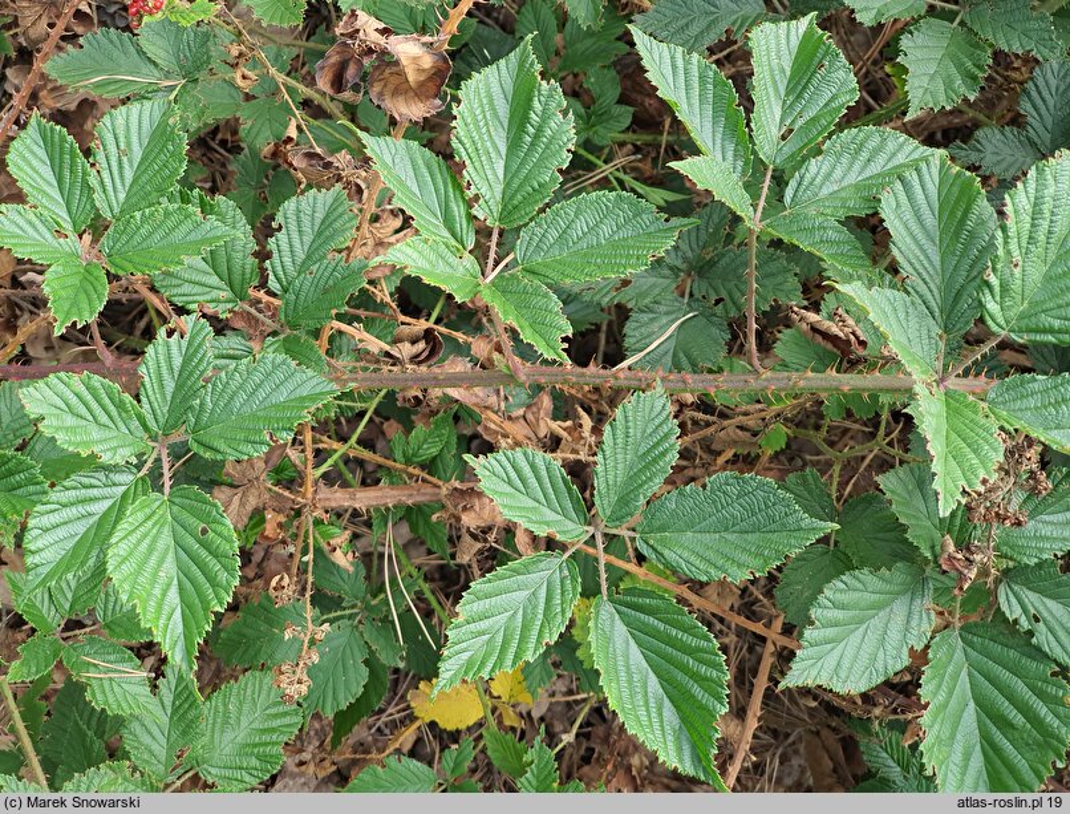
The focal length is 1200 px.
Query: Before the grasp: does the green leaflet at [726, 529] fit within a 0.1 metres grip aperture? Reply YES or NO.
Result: YES.
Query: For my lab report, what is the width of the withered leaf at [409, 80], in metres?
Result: 0.030 metres wide.
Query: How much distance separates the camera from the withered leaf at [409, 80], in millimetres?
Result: The depth is 480 millimetres.
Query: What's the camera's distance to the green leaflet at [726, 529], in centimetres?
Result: 49.3 centimetres, roughly.
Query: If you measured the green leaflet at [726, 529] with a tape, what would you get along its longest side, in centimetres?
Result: I'd guess 7.9 centimetres.
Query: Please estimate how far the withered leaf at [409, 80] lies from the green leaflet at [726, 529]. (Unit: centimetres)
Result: Estimated: 22.3 centimetres.
